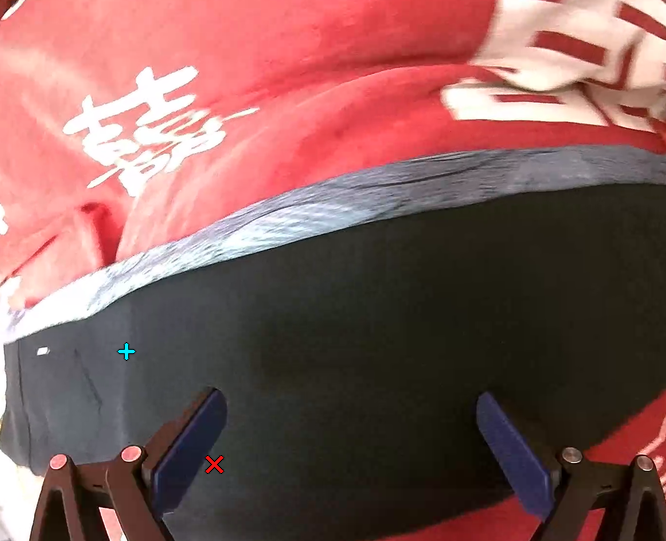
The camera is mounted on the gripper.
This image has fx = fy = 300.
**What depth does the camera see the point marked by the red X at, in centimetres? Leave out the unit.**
13.2

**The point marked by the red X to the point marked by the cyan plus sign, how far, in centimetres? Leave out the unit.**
10.2

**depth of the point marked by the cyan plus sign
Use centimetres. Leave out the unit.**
17.0

